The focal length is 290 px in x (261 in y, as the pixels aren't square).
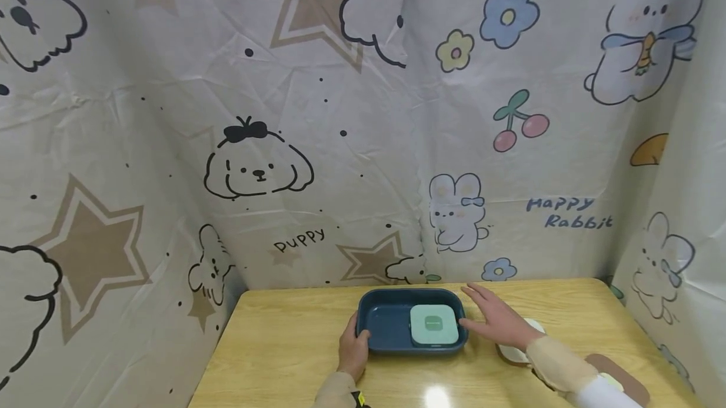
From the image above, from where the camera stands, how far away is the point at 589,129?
0.577 m

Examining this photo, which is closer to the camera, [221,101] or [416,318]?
[221,101]

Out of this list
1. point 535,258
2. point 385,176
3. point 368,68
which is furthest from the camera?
point 535,258

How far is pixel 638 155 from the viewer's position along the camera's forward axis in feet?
1.970

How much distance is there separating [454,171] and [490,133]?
0.112 metres

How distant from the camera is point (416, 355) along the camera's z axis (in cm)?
65.5

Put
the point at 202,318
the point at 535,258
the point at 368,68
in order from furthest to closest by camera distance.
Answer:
the point at 535,258, the point at 202,318, the point at 368,68

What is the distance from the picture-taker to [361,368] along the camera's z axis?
592 mm

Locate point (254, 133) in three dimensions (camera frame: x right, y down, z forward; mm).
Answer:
(-213, -156, 582)

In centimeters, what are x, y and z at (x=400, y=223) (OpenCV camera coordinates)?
(8.9, 5.2, 68.9)

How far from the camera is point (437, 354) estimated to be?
652 mm

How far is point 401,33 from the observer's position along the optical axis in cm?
46.9

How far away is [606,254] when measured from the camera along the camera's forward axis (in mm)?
758

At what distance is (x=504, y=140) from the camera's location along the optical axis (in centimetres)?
59.6

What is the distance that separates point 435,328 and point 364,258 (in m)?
0.250

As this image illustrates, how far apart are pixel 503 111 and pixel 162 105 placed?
0.640m

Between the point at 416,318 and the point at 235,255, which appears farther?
the point at 235,255

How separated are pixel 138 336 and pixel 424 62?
718 millimetres

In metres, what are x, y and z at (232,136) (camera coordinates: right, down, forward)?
(-0.255, -0.147, 0.580)

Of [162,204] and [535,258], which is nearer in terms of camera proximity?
[162,204]

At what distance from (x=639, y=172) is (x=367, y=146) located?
1.979 ft

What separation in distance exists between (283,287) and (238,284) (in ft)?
0.462

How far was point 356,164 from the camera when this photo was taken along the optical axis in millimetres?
613
